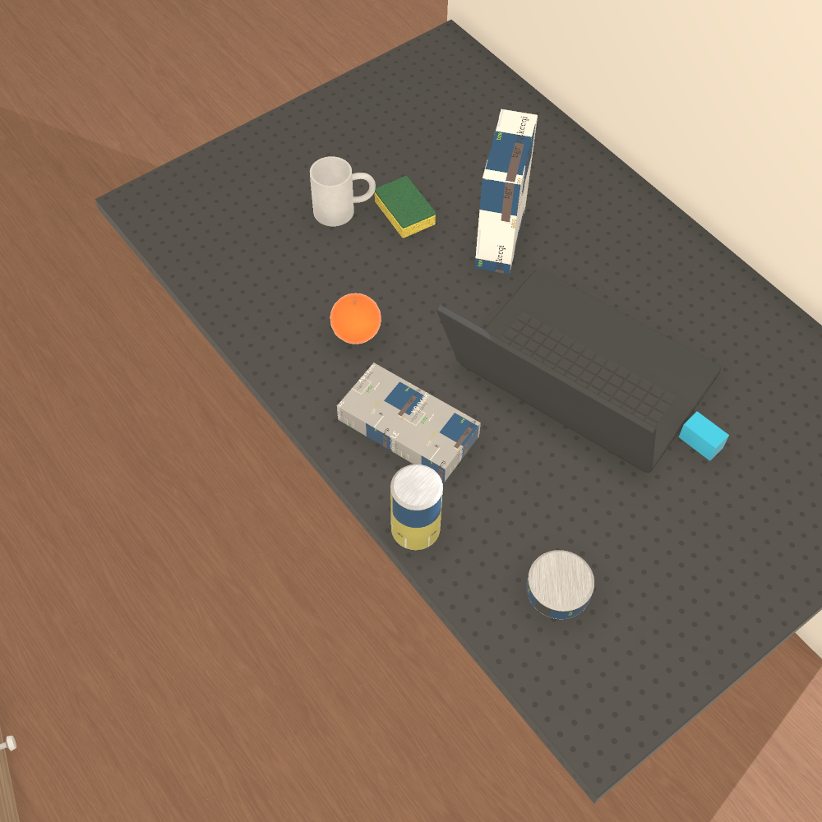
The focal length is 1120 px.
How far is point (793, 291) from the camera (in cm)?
171.3
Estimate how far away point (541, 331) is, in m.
1.68
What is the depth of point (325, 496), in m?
2.39
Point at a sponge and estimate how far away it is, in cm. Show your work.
Pixel: (404, 206)
Opposite edges: (388, 219), (420, 194)
Apparent span = sqrt((420 - 388)^2 + (219 - 194)^2) = 41 px
Physical span: about 6.8 cm
Distance from the camera = focal length * physical span / apparent span = 1120 * 6.8 / 41 = 185.8 cm
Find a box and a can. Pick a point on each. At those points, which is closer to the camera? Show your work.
Box: pixel (408, 421), depth: about 155.8 cm
Can: pixel (416, 506), depth: about 139.1 cm
Depths: 139.1 < 155.8
Closer to the camera: can
